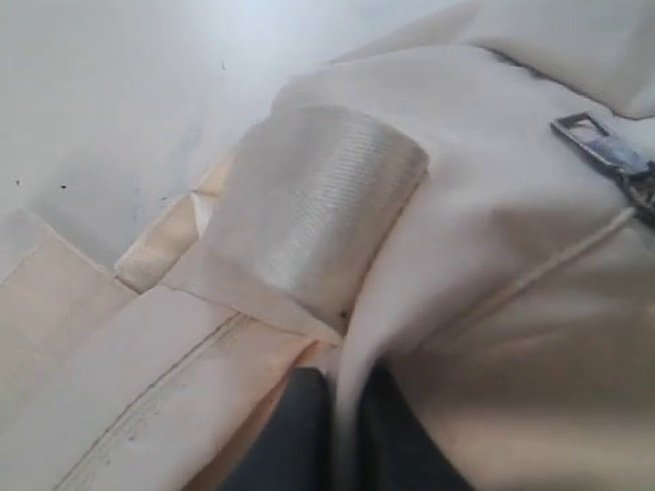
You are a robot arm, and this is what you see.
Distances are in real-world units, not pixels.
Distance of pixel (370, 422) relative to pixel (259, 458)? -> 0.7 in.
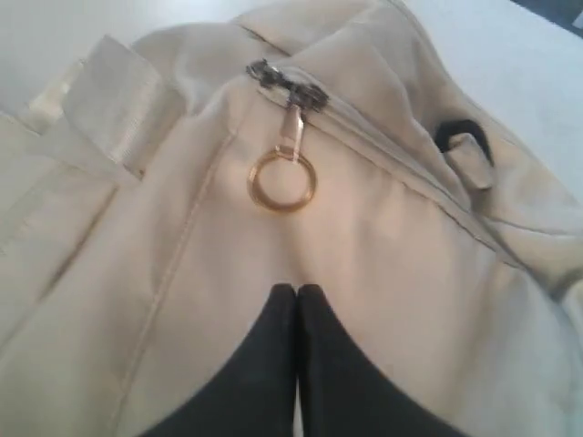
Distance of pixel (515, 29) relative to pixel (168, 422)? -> 21.2 in.
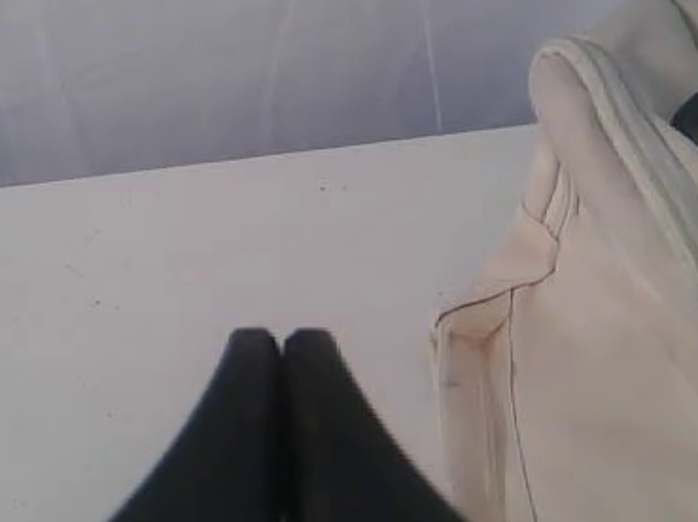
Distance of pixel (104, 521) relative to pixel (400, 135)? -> 20.1 in.
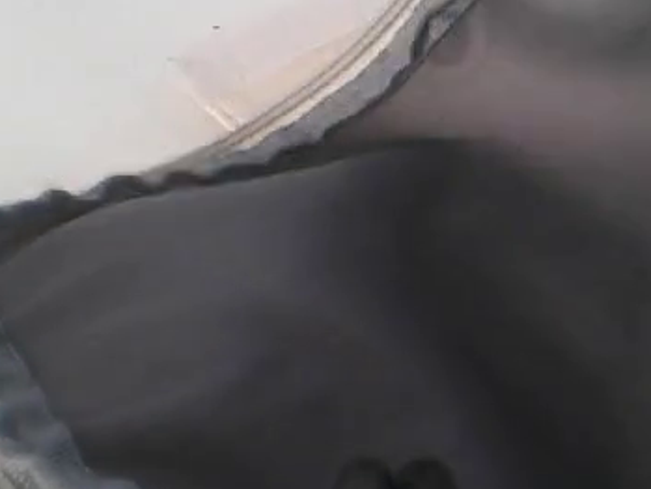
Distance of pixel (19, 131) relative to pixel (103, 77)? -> 1.5 in.
